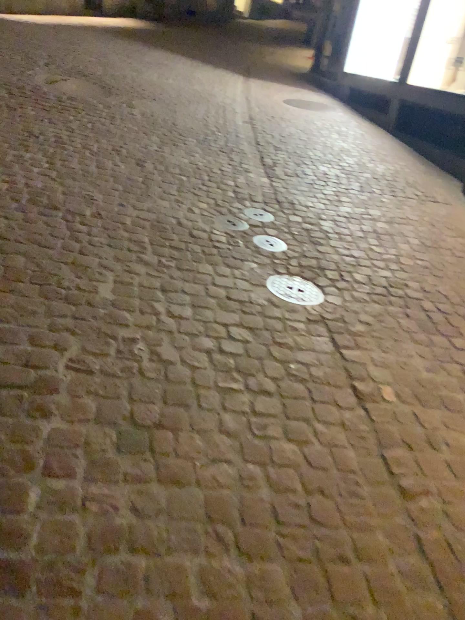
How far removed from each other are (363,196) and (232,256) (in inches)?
73.4

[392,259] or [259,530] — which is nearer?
[259,530]

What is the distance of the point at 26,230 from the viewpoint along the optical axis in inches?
97.6

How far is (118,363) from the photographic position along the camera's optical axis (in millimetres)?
1827

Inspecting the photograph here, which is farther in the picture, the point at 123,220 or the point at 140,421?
the point at 123,220

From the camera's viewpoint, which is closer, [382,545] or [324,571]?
[324,571]

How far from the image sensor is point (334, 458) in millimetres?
1669

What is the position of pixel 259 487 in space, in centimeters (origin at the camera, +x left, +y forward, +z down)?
(-8, 151, 54)

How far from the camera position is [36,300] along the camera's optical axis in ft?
6.64

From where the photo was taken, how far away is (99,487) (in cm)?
139

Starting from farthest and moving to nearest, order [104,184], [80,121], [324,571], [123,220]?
[80,121]
[104,184]
[123,220]
[324,571]

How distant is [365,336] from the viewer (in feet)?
7.72

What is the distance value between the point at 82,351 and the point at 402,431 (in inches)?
46.5

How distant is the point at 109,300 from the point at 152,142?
2.33 metres

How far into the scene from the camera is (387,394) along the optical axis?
6.59ft

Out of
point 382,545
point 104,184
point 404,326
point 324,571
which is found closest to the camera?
point 324,571

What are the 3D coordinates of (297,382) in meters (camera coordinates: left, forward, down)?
(-0.25, 1.96, 0.30)

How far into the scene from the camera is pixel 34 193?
2.83m

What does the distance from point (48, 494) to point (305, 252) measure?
6.87 ft

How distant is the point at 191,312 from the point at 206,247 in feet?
2.20

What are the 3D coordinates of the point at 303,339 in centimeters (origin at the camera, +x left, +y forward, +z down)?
(-31, 223, 16)

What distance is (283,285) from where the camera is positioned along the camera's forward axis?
262 cm

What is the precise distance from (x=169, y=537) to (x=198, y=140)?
3.77 metres
